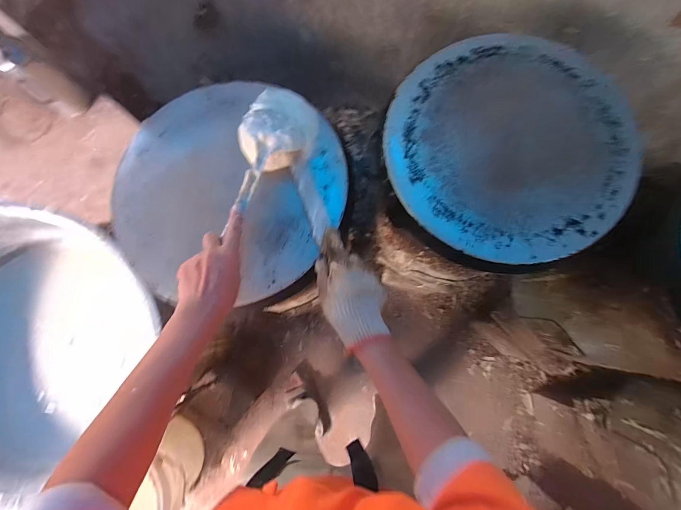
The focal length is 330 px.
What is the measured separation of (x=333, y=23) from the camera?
968 mm

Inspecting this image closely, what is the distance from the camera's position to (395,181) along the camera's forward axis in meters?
0.498

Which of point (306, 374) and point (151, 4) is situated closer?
point (151, 4)

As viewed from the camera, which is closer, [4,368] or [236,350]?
[4,368]

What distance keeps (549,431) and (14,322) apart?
158.7 centimetres

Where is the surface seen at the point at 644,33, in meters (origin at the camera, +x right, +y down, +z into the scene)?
(0.556, -0.404, 0.594)

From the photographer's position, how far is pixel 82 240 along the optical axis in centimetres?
67.8

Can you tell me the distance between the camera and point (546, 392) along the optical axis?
4.369 feet

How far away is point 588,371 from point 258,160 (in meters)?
1.304

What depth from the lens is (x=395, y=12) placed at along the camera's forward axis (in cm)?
92.5

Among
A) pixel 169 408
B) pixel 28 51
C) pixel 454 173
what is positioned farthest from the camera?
pixel 28 51

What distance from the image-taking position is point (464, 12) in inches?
31.84

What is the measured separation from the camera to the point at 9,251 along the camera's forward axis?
28.94 inches

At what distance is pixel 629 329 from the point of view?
577mm

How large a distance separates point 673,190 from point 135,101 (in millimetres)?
1021

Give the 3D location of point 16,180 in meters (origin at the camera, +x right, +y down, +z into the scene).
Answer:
(-1.430, -0.328, 1.436)

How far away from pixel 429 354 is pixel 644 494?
64.8 centimetres

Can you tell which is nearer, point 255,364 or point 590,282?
point 590,282

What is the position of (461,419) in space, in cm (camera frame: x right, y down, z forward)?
(45.1, 61.1, 120.7)

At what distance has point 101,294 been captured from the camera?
28.37 inches

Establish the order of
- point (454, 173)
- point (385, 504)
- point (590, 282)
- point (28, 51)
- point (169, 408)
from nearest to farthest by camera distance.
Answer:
point (385, 504)
point (169, 408)
point (454, 173)
point (590, 282)
point (28, 51)

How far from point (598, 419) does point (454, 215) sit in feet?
2.710

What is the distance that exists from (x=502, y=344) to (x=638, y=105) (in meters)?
0.808
